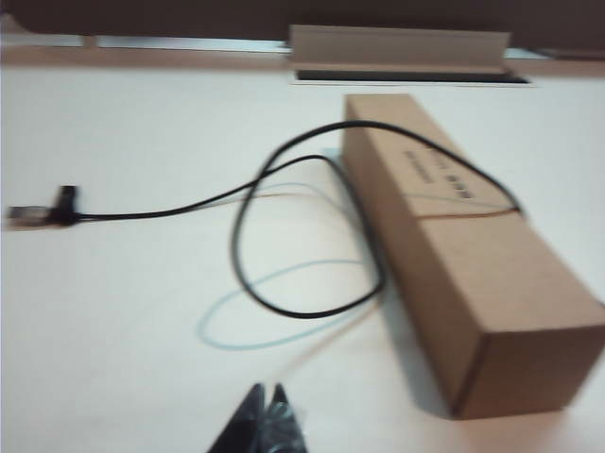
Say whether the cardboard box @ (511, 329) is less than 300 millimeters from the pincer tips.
yes
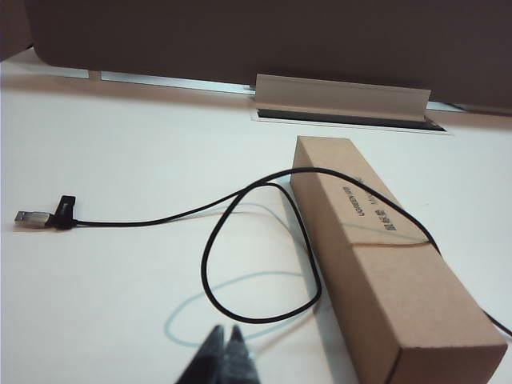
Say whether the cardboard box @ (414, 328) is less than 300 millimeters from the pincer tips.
yes
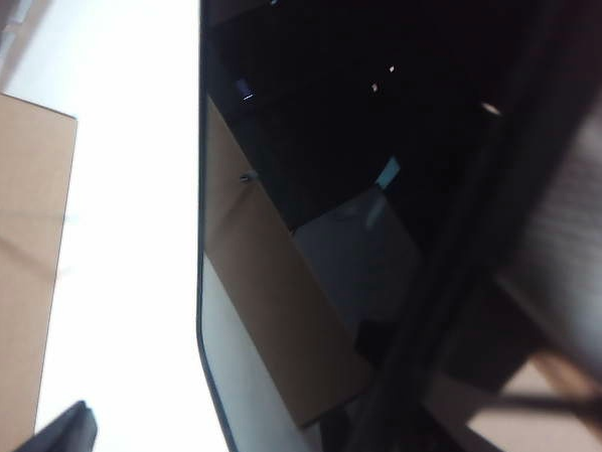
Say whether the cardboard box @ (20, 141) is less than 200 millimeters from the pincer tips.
no
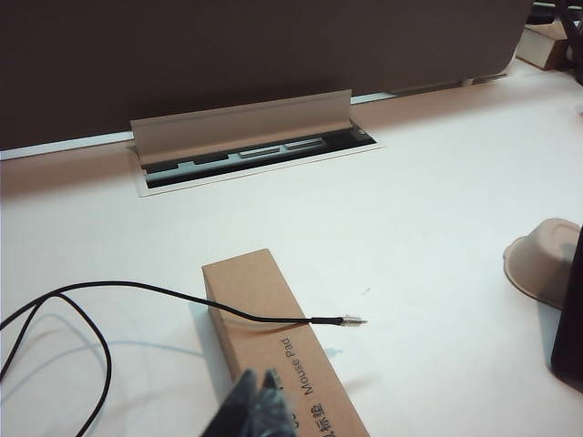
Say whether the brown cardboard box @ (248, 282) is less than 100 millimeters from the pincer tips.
no
